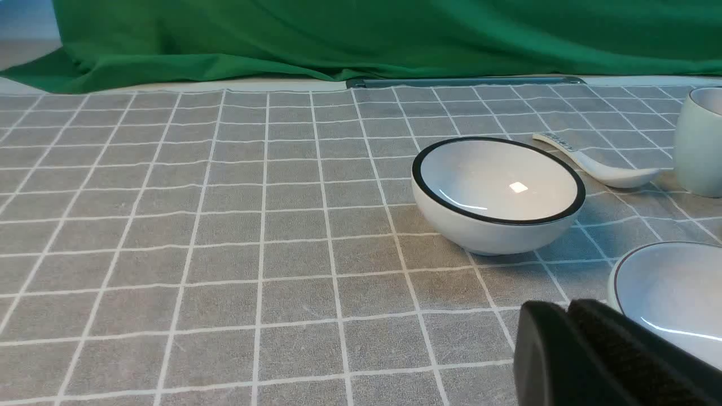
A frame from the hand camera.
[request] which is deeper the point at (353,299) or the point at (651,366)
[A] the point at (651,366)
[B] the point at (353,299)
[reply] B
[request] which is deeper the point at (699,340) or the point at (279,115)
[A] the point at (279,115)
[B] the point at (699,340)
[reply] A
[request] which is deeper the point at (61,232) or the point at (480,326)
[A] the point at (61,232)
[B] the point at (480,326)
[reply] A
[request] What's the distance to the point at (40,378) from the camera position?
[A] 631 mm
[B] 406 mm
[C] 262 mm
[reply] C
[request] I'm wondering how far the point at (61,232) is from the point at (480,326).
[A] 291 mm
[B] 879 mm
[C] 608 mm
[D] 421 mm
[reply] A
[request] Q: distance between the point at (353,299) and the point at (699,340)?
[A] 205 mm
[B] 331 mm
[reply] A
